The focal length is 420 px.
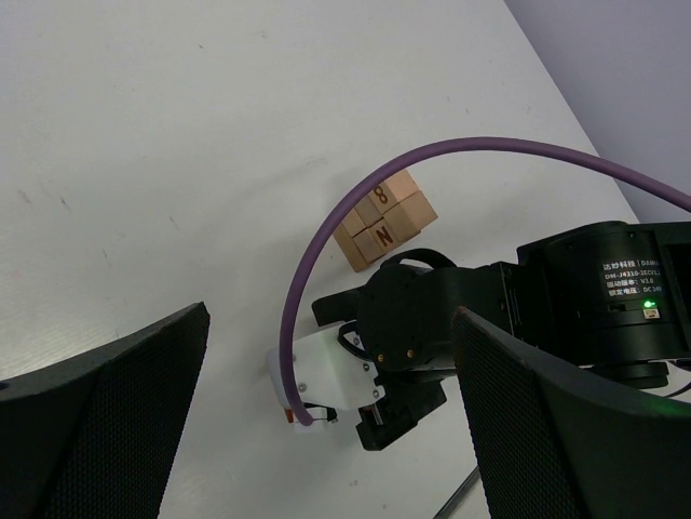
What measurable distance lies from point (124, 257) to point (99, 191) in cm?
6.4

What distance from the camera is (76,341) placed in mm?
331

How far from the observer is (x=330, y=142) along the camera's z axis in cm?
49.9

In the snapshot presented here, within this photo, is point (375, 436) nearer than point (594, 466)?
No

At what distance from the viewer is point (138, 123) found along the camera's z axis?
1.320ft

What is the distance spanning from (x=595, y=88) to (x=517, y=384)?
33.84 inches

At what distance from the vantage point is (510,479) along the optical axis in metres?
0.095

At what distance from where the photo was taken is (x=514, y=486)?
3.65 inches

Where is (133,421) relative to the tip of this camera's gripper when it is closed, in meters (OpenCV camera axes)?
(-0.044, 0.020, -0.051)

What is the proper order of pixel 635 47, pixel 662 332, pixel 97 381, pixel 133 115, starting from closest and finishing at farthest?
pixel 97 381
pixel 662 332
pixel 133 115
pixel 635 47

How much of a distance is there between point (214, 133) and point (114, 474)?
1.302ft

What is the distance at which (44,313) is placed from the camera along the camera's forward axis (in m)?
0.327

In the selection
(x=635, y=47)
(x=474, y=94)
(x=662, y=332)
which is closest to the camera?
(x=662, y=332)

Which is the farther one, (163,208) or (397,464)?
(397,464)

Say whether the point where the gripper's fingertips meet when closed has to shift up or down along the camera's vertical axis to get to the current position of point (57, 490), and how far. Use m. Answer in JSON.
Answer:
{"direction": "down", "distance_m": 0.023}

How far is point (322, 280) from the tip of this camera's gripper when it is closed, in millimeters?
295

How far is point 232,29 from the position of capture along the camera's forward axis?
48.2 cm

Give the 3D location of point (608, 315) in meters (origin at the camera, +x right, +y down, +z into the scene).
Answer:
(0.123, 0.025, 0.194)

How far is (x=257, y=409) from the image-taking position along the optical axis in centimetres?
37.8

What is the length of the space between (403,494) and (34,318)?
36.4 cm

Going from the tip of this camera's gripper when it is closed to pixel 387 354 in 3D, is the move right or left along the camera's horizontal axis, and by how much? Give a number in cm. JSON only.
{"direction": "right", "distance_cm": 2.8}

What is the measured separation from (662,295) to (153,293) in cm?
35.7

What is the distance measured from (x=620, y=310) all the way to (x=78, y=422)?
8.31 inches

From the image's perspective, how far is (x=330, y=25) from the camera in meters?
0.554

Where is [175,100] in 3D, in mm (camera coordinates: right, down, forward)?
(-171, -165, 426)

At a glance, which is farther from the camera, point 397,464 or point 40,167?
point 397,464

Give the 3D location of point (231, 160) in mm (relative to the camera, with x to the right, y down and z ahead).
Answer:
(-116, -105, 436)
